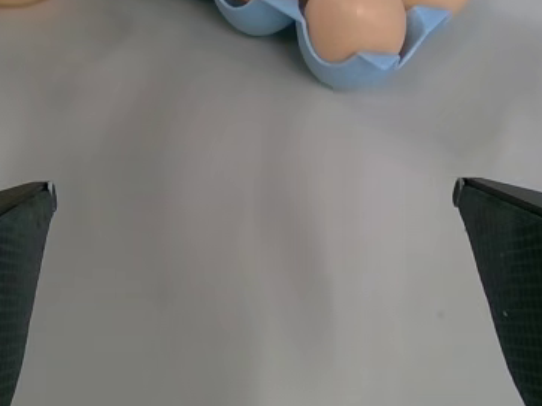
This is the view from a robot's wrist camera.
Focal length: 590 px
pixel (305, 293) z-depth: 18.0 centimeters
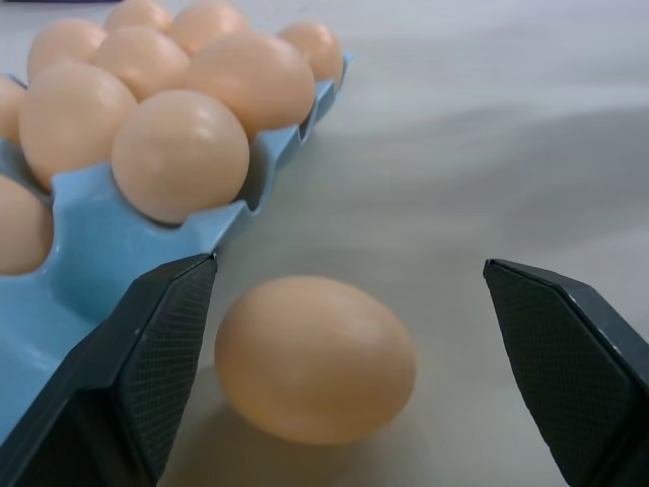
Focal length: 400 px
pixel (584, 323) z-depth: 6.6 centimeters
